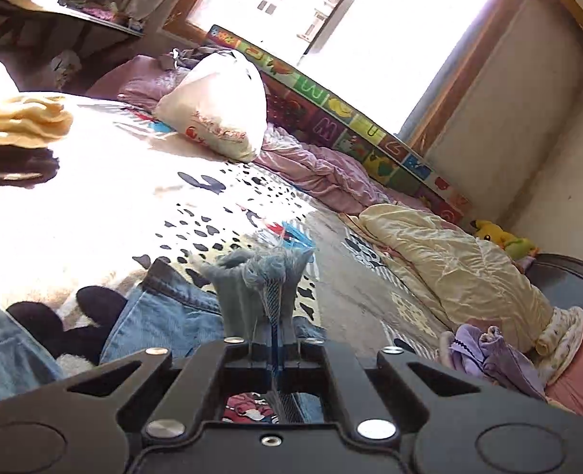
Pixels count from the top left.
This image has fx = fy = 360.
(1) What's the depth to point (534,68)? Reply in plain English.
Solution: Point (534,68) lies at roughly 155.0 centimetres from the camera.
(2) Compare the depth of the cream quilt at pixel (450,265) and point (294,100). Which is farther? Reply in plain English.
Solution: Of the cream quilt at pixel (450,265) and point (294,100), the more remote from the camera is point (294,100).
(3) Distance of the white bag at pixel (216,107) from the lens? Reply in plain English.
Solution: Looking through the camera, the white bag at pixel (216,107) is about 104.7 centimetres away.
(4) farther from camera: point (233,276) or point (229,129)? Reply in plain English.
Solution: Of point (233,276) and point (229,129), the more distant from the viewpoint is point (229,129).
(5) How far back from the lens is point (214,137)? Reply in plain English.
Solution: From where the picture was taken, point (214,137) is about 101.8 centimetres away.
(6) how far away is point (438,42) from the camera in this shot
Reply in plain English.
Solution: Point (438,42) has a depth from the camera of 161.9 centimetres.
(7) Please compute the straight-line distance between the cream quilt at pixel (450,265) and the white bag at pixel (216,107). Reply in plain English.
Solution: The direct distance between the cream quilt at pixel (450,265) and the white bag at pixel (216,107) works out to 88.4 centimetres.
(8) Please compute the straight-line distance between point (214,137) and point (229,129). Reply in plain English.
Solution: The distance separating point (214,137) and point (229,129) is roughly 5.3 centimetres.
